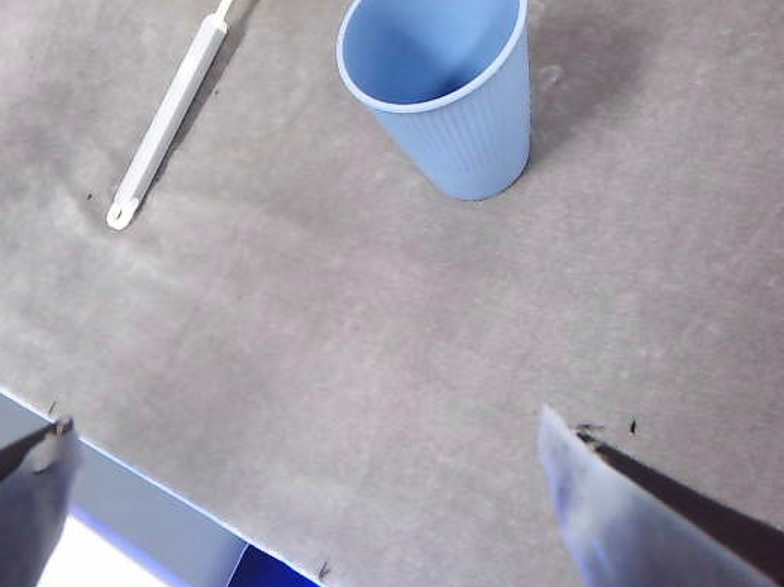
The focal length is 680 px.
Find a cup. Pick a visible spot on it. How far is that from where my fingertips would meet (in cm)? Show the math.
Where the fingertips would meet: pixel (314, 436), depth ≈ 13.4 cm
Cup: pixel (431, 44), depth ≈ 34.7 cm
Forward = object depth - fingertip depth = 34.7 - 13.4 = 21.3 cm
Right of the fingertips ≈ 6.0 cm
Down from the fingertips ≈ -16.0 cm
Distance = √(forward² + right² + down²) = √(21.3² + 6.0² + (-16.0)²) = 27.3 cm
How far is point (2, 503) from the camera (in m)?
0.098
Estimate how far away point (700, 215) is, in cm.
32.3
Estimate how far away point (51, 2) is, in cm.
60.0
